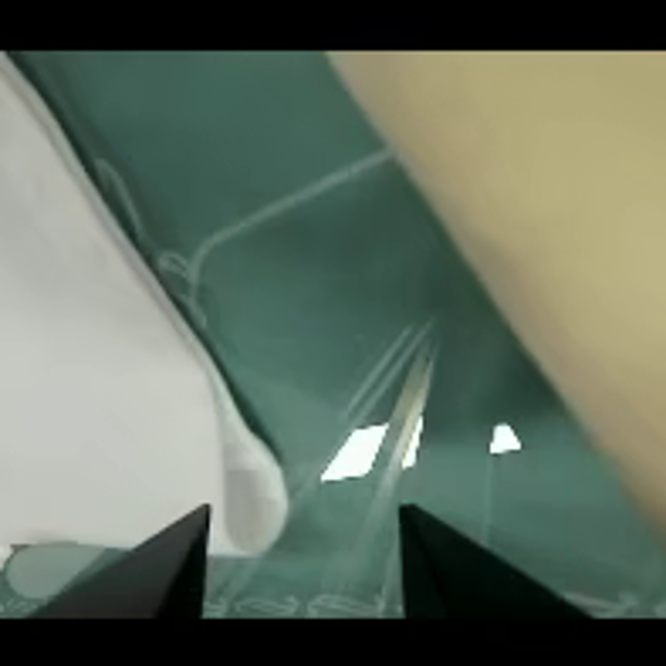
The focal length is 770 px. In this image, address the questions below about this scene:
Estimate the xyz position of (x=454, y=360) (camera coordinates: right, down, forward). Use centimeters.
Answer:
(2.8, 0.6, 18.2)

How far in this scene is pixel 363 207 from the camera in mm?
168

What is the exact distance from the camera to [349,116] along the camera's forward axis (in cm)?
15.7

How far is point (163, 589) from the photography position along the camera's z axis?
0.14 metres

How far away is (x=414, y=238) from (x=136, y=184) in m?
0.07

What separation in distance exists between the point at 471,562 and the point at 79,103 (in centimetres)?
13.7

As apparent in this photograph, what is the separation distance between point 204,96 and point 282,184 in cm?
2.5

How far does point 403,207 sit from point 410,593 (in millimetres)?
89

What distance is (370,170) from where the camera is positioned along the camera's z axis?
0.532ft

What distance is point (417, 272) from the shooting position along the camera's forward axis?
0.17 meters

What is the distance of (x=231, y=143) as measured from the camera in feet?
0.57

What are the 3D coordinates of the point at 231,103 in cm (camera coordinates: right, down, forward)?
(-2.2, -4.9, 16.7)

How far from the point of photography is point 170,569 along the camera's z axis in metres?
0.15

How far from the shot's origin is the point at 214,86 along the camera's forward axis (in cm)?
16.6

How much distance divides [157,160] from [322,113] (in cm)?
4.8

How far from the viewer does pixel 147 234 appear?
202 millimetres

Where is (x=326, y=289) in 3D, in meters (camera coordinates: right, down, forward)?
(-0.002, -0.010, 0.186)

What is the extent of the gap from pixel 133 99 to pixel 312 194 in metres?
0.05
